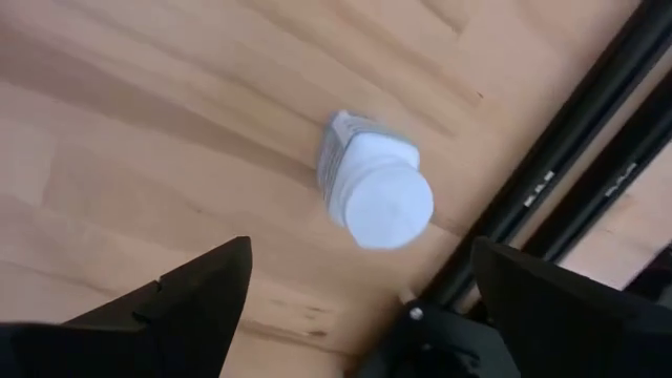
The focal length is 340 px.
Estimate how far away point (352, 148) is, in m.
0.159
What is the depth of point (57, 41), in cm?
17.2
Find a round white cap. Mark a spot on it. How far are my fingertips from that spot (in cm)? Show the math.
Where the fingertips would meet: at (366, 249), depth ~ 10.9 cm
Round white cap: at (389, 209), depth ~ 14.8 cm
Ahead = object depth - fingertip depth = 14.8 - 10.9 = 3.9 cm
Right of the fingertips ~ 1.4 cm
Down from the fingertips ~ -1.1 cm
Total distance = sqrt(ahead**2 + right**2 + down**2) = sqrt(3.9**2 + 1.4**2 + (-1.1)**2) = 4.3 cm
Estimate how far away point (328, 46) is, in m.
0.193
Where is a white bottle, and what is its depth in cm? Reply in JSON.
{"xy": [376, 190], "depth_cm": 14.6}
